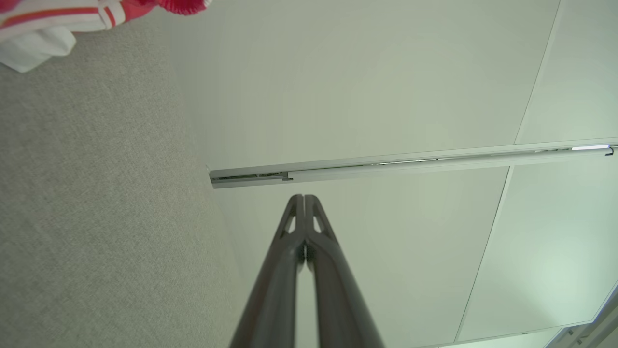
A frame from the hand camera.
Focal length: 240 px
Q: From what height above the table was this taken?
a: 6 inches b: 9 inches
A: a
